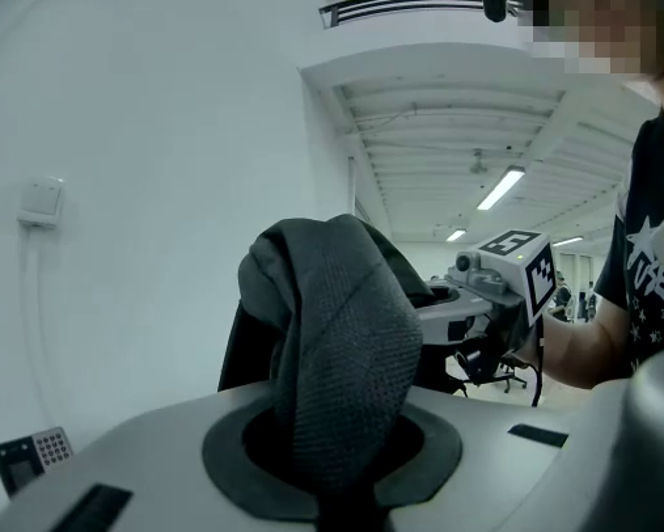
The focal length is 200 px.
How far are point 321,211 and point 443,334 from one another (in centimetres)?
126.4

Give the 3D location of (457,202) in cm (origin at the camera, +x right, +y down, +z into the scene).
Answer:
(228.8, -118.5, 323.5)

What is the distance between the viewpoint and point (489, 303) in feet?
0.53

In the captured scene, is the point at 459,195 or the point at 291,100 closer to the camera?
the point at 291,100

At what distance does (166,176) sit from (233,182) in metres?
0.24

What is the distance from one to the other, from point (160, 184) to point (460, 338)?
640mm

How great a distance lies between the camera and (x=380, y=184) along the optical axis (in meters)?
2.98

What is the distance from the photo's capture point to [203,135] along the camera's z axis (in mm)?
472

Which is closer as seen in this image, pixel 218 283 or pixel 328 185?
pixel 218 283

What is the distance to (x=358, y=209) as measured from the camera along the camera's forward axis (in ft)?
10.11

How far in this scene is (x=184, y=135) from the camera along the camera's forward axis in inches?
16.26

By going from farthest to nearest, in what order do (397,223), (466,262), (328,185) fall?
(397,223), (328,185), (466,262)

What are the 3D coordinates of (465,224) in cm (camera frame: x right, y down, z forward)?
(329.3, -105.8, 437.6)

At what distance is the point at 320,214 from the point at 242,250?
0.76m

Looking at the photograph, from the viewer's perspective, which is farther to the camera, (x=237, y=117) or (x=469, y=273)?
(x=237, y=117)

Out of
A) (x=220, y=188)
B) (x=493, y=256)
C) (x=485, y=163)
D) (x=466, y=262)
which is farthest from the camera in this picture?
(x=485, y=163)

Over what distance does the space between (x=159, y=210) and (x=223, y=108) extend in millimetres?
423

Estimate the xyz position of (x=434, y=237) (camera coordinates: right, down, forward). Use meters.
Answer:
(2.690, -0.768, 4.917)

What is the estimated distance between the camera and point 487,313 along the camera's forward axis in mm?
160

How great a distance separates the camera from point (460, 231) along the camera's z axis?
397.5 centimetres

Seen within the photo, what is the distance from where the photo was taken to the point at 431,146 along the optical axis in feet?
6.21

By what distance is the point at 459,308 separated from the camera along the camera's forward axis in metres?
0.16

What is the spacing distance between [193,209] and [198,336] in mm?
362
